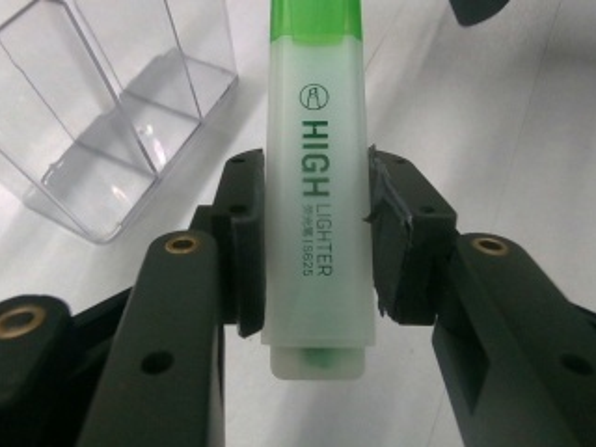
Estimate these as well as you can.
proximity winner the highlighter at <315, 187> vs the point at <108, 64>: highlighter at <315, 187>
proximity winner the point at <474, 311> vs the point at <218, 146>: point at <474, 311>
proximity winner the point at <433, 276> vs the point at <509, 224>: point at <433, 276>
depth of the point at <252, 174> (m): 0.088
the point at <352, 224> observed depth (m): 0.084
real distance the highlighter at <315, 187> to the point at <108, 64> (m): 0.108
